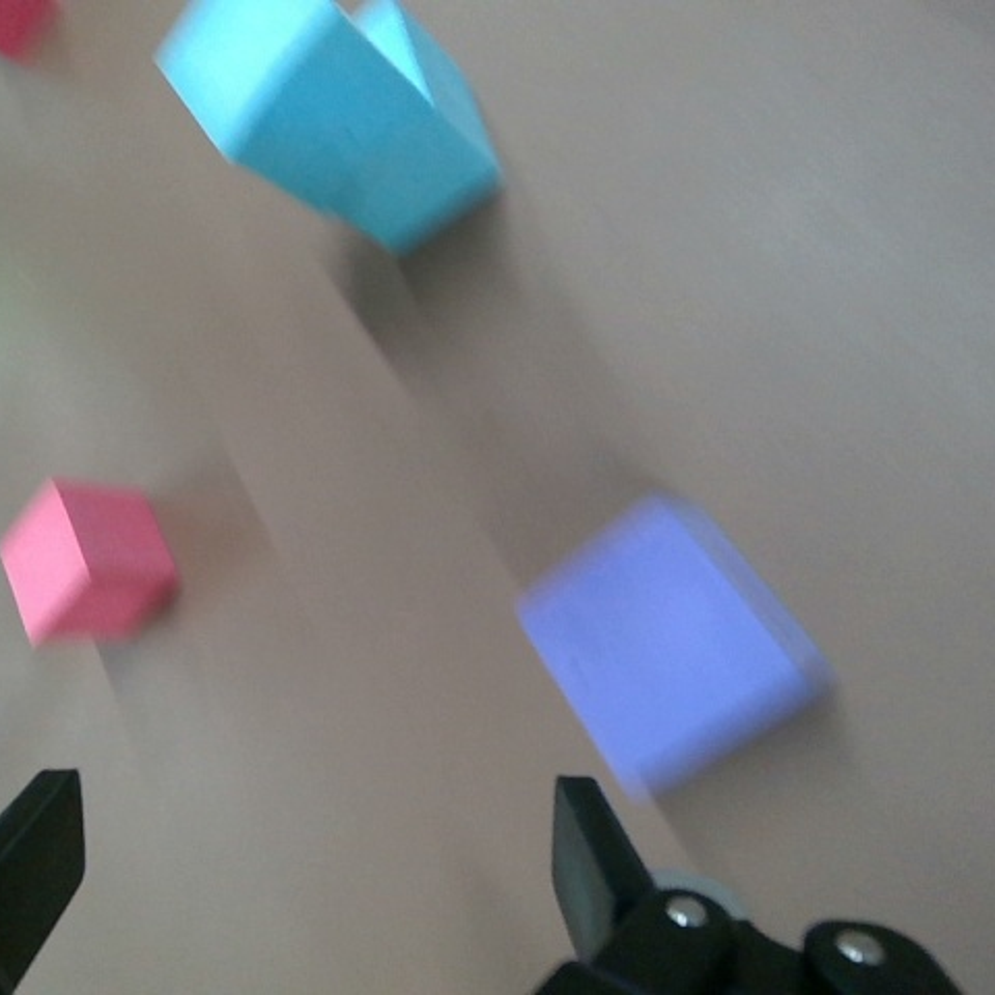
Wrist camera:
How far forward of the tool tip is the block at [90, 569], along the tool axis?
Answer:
To be level with the block at [90, 569], the gripper must still advance 22.7 cm.
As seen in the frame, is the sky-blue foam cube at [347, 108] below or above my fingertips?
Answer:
The sky-blue foam cube at [347, 108] appears above the fingertips in the frame.
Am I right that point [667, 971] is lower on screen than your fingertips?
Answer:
Yes.
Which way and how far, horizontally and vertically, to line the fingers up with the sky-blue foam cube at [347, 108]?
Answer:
The end effector points straight at the sky-blue foam cube at [347, 108] after shifting 0.1 cm to the right and 19.0 cm up.
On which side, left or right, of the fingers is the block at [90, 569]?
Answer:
To bring the tool in line with the block at [90, 569], nudge it left.
